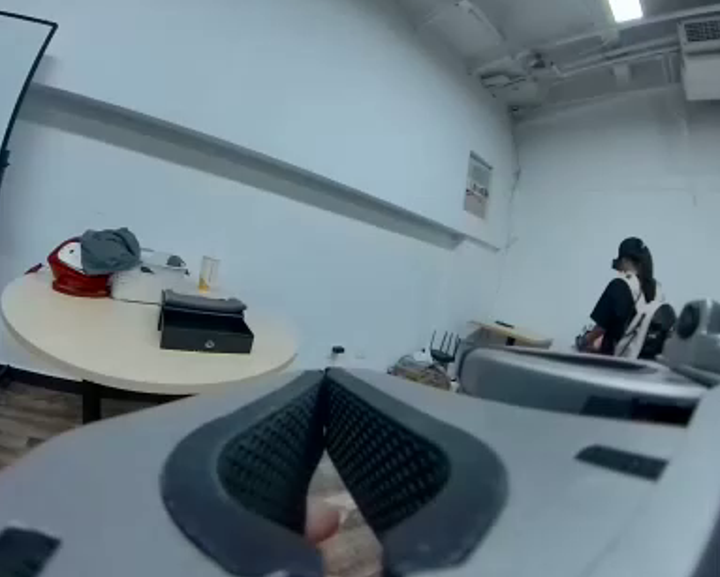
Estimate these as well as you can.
Calculate the distance from the surface at (331, 350) to the surface at (487, 282). Report lengths in metres. 1.94 metres.
What's the distance from my viewpoint to the surface at (166, 40) in metres? 0.80 metres.
The surface at (529, 119) to the surface at (166, 40), how far in metres? 3.50 metres.
At what distance from the camera does the surface at (487, 282) appear in metres? 3.03 metres.
In this picture, how far from the camera is the surface at (405, 312) in metres? 2.36 metres.
Say whether the surface at (331, 350) sits closer to the lens than the surface at (529, 119) does. Answer yes or no. Yes.
How far off is the surface at (448, 57) from the surface at (313, 160) in metres? 1.76 metres.
